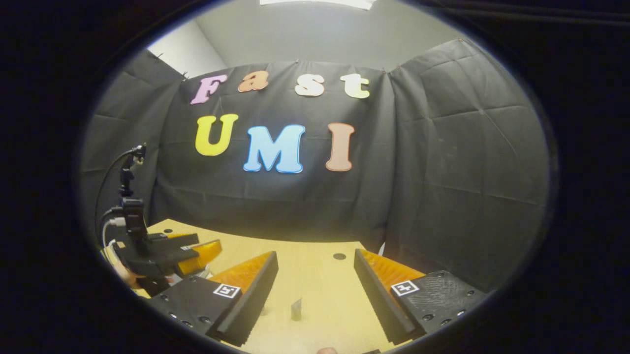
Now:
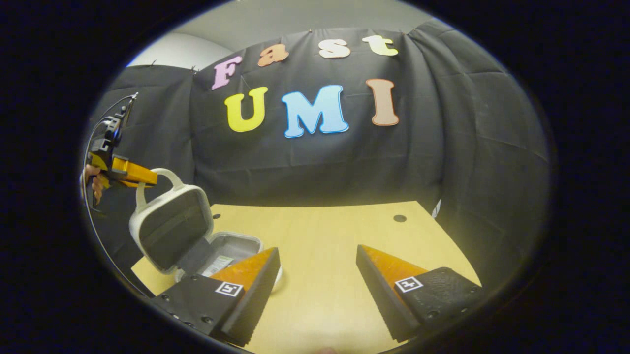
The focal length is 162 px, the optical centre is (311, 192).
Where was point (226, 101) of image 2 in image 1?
[199, 120]
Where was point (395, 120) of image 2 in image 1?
[348, 166]
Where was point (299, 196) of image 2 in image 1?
[246, 227]
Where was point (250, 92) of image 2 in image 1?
[222, 117]
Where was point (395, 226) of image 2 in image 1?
[334, 263]
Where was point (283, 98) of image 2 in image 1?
[250, 130]
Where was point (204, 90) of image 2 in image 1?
[184, 102]
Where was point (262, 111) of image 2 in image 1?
[227, 139]
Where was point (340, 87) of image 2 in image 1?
[303, 128]
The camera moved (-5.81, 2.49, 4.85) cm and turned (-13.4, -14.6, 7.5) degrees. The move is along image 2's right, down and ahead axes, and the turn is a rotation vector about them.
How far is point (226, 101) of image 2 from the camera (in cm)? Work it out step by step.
Match in image 1: (199, 120)
Lens distortion: too large to triangulate
Estimated depth: about 80.1 cm
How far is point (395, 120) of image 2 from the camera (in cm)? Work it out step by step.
Match in image 1: (348, 166)
Lens distortion: too large to triangulate
Estimated depth: about 69.2 cm
